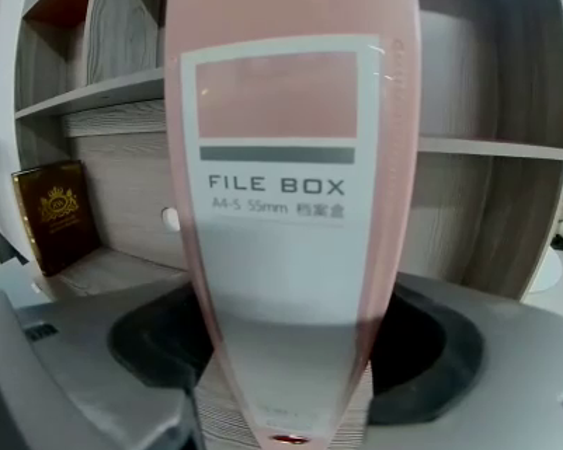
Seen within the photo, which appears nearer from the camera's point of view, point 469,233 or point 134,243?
point 469,233

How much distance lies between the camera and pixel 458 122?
22.2 centimetres

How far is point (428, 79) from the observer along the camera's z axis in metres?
0.203

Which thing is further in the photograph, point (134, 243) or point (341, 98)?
point (134, 243)

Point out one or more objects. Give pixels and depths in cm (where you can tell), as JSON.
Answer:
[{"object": "pink file box", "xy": [285, 140], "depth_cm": 4.3}, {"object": "brown book", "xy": [58, 217]}]

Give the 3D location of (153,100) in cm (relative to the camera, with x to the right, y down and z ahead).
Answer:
(-21.0, -18.7, 27.3)

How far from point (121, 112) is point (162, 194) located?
166 millimetres

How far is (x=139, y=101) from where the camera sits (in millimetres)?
275

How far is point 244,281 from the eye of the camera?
63mm

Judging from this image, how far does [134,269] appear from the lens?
42.1 cm

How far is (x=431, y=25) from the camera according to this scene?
16.4cm

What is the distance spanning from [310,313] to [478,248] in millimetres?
388

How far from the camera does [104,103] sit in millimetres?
242

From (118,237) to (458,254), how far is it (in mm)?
701

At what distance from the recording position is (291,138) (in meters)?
0.042

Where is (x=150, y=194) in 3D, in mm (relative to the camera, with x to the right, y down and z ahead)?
(-250, -49, 374)

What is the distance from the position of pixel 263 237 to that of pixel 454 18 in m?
0.385

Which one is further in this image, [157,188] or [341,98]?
[157,188]
